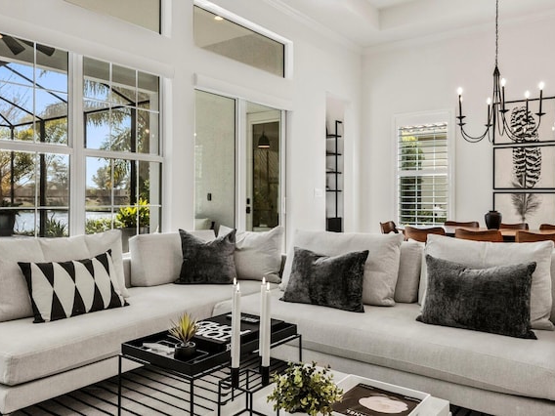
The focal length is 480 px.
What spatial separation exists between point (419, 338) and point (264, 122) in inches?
148

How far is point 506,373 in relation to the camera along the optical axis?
6.93 feet

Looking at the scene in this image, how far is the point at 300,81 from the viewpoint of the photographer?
602cm

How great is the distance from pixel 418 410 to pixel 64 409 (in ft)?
6.02

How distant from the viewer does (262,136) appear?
5675 millimetres

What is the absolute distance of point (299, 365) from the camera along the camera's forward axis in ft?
5.60

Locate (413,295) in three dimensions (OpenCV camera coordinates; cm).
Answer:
(89, 57, 314)

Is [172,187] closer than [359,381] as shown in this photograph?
No

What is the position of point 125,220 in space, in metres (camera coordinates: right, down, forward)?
(-1.31, 0.11, 4.19)

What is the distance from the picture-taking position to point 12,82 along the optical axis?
345 centimetres

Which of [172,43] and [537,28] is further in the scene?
[537,28]

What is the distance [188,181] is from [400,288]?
2.34m

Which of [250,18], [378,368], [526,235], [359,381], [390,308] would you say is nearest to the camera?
[359,381]

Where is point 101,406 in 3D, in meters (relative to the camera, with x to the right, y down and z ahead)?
(-0.93, 1.05, 2.57)

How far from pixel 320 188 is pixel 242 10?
96.5 inches

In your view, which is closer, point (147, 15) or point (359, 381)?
point (359, 381)

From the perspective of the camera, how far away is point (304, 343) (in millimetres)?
2799

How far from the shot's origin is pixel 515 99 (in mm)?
5908

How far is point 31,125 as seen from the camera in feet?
11.7

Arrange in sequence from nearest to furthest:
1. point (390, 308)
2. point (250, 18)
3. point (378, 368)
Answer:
point (378, 368) < point (390, 308) < point (250, 18)

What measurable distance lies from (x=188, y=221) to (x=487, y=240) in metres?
2.69

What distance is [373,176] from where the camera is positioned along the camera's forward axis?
7.10m

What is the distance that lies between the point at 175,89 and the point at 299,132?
1992 millimetres
